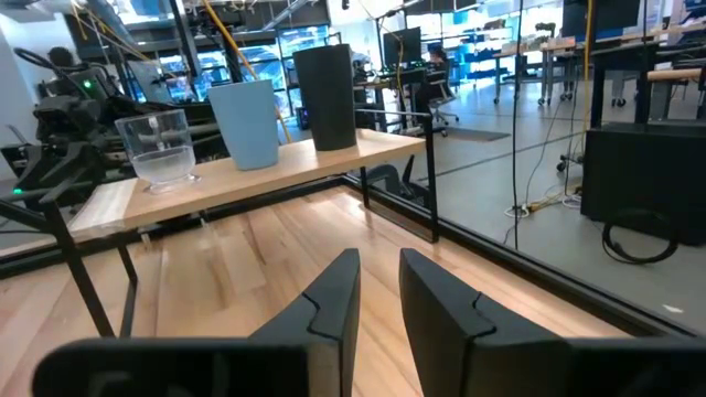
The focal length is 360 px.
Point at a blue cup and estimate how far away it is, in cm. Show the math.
Pixel: (241, 99)
Edges: (239, 82), (252, 169)
Span in pixels = sqrt((252 - 239)^2 + (169 - 82)^2) = 88 px
Physical span: about 10.3 cm
Distance = focal length * physical span / span in pixels = 360 * 10.3 / 88 = 42.1 cm
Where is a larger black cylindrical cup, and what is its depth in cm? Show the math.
Pixel: (322, 62)
Edges: (320, 48), (333, 149)
Span in pixels = sqrt((333 - 320)^2 + (149 - 48)^2) = 102 px
Physical span: about 12.8 cm
Distance = focal length * physical span / span in pixels = 360 * 12.8 / 102 = 45.2 cm
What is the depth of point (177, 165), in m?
0.413
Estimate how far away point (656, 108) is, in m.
2.717
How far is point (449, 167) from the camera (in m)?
3.322
